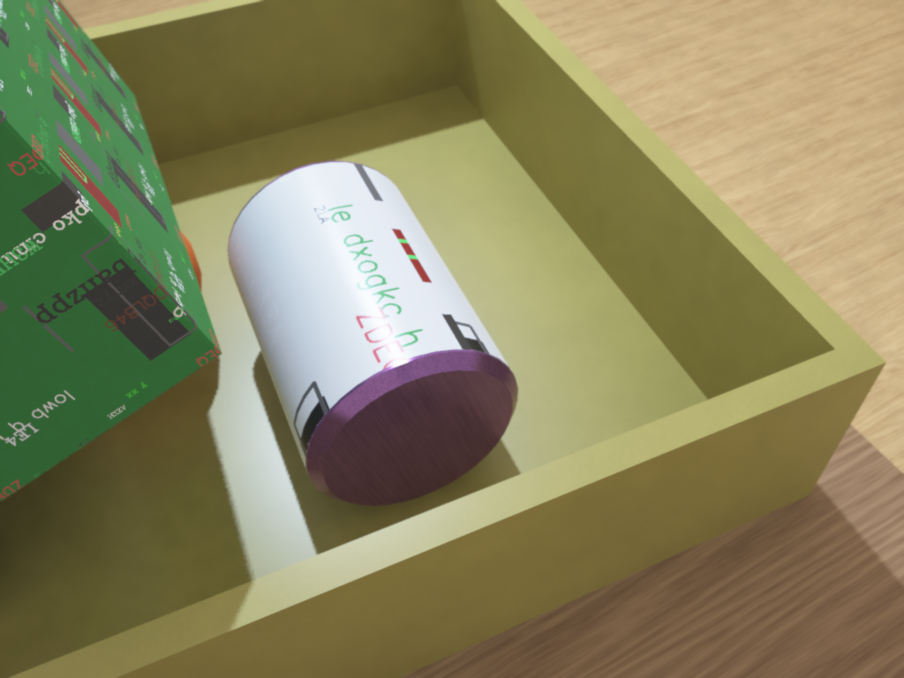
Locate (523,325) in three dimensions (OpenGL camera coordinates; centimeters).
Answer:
(3.0, 0.6, -35.4)

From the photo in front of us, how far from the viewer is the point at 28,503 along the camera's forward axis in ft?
1.00

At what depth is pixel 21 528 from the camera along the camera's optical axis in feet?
0.97

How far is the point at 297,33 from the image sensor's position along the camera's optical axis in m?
0.41

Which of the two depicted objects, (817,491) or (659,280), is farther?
(659,280)

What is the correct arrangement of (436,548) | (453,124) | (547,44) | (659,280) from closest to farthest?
(436,548) → (659,280) → (547,44) → (453,124)

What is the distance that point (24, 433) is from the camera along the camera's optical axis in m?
0.19

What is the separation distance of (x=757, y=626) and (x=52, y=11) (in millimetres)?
313

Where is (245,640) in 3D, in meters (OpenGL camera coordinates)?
(-0.050, -0.073, -0.204)

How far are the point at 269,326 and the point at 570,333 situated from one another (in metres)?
0.13

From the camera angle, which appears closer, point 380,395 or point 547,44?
point 380,395

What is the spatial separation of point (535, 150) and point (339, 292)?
0.17 metres

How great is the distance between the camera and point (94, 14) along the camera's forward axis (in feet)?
6.67

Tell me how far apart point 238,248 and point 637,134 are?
0.15m

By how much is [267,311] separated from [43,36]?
4.12 inches

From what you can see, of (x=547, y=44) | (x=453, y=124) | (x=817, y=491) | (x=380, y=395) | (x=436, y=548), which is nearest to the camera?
(x=436, y=548)

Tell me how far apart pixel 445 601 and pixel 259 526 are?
0.09m

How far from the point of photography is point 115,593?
28.0 centimetres

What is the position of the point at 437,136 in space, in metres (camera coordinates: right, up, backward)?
(-0.008, 0.106, -0.442)

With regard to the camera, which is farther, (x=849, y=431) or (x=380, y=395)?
(x=849, y=431)

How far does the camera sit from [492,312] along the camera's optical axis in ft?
1.18

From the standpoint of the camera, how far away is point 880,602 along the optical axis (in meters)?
0.28

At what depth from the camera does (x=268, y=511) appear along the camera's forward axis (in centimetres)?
29.9
